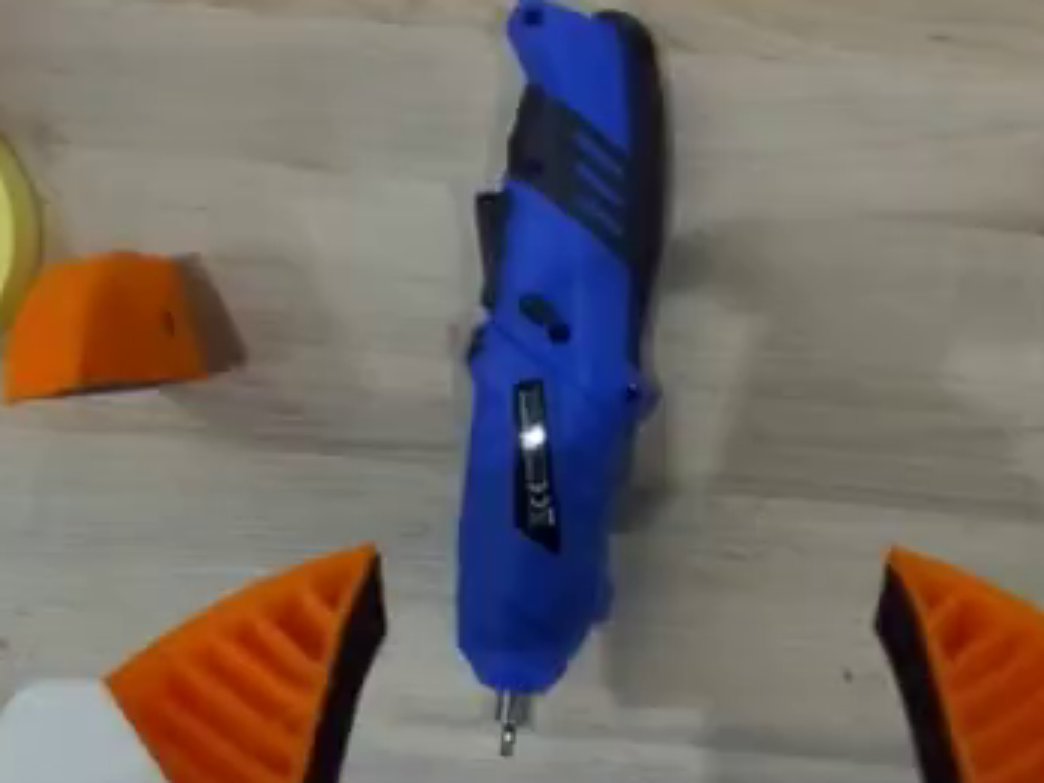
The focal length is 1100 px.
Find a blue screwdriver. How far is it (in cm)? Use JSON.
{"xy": [574, 208], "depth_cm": 31.4}
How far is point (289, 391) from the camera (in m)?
0.361
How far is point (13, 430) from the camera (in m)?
0.363
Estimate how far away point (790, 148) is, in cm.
34.7
